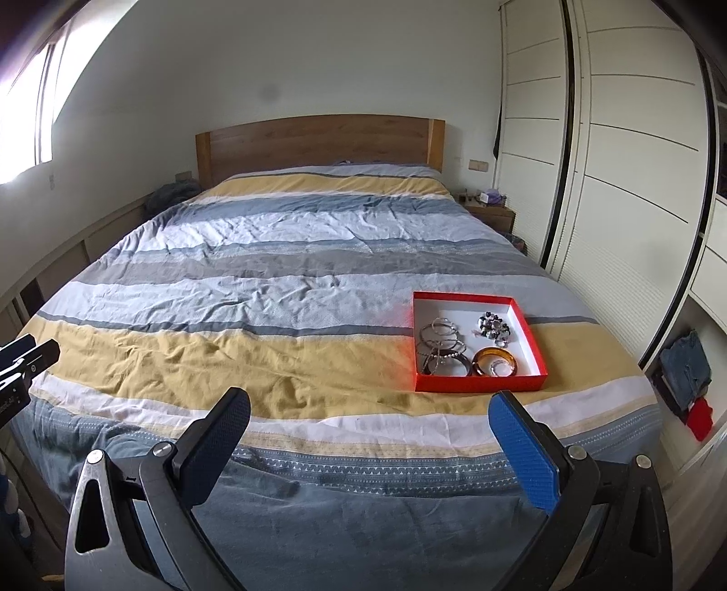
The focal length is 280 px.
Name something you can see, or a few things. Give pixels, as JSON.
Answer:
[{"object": "amber bangle", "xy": [495, 354]}, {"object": "dark bangle", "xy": [461, 361]}]

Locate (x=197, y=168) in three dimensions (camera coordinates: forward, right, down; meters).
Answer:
(1.677, -1.339, -1.096)

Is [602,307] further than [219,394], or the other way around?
[602,307]

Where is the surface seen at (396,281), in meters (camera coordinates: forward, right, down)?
(0.614, 0.059, -0.063)

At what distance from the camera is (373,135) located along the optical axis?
66.90 inches

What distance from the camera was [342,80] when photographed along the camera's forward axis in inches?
58.36

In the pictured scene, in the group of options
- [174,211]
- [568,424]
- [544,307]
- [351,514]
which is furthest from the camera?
[174,211]

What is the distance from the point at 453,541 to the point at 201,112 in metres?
2.519

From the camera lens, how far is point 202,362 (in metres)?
0.387

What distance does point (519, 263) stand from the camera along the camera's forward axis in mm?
737

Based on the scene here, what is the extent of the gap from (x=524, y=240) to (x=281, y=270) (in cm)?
167.6

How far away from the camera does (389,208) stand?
1176 mm

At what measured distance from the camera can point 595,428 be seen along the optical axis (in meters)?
0.284

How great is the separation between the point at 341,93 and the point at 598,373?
210.6 centimetres

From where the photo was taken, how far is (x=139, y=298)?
0.534 meters

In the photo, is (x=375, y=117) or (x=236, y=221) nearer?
(x=236, y=221)

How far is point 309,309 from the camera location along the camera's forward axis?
1.737 ft

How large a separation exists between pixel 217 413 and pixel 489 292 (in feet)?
1.969
